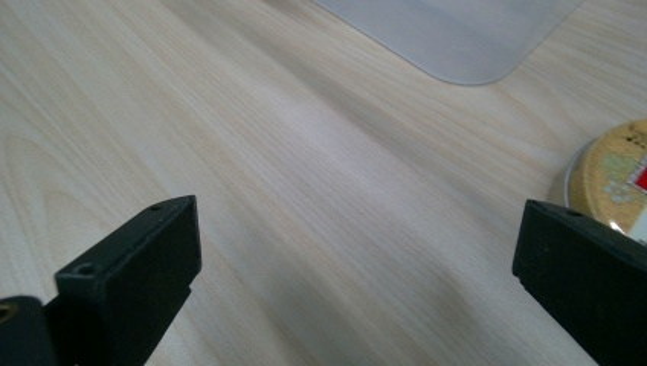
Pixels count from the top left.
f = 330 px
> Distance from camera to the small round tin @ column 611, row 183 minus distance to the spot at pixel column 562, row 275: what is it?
0.035 m
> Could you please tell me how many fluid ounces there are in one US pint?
There are 16 US fluid ounces in one US pint.
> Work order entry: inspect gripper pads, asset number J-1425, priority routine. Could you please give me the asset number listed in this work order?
J-1425
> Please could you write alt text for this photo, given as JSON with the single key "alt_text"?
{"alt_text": "Wrist-camera view of two black gripper jaws over a pale wood-grain surface, with a round gold-topped object at the right and a translucent grey item at the top."}
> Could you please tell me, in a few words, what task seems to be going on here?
Possibly approaching a tabletop item
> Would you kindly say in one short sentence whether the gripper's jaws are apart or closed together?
The gripper's jaws are apart, with nothing held between them.
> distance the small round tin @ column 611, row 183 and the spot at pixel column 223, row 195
0.141 m
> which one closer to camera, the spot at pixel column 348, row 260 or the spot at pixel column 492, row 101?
the spot at pixel column 348, row 260
